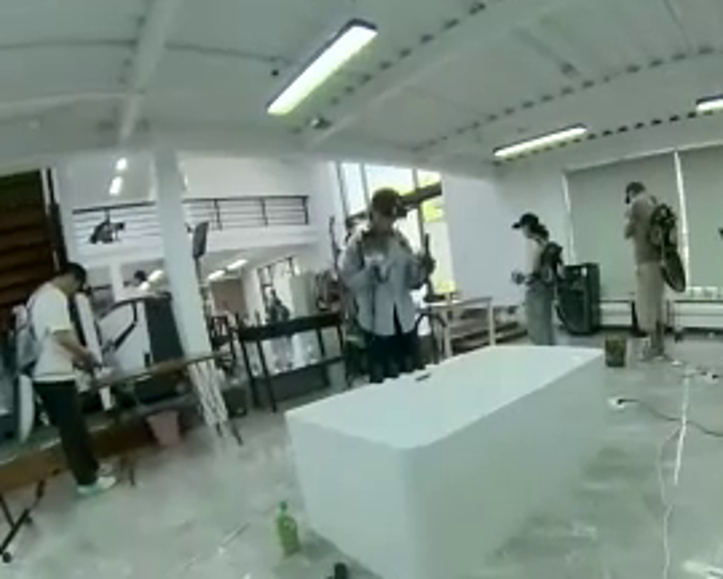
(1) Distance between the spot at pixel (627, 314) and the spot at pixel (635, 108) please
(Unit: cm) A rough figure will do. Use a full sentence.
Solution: The 3D distance between the spot at pixel (627, 314) and the spot at pixel (635, 108) comes to 278 cm.
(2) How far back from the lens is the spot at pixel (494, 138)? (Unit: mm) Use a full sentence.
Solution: From the viewpoint of this photo, the spot at pixel (494, 138) is 5165 mm away.
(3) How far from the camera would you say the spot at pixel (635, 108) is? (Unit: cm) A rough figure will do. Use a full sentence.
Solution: Seen from the camera, the spot at pixel (635, 108) lies at a depth of 426 cm.
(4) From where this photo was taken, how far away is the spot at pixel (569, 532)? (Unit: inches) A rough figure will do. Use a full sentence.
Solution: The camera sees the spot at pixel (569, 532) at a depth of 51 in.
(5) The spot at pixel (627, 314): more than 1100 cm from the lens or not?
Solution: No.
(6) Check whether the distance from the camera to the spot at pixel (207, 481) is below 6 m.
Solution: Yes.
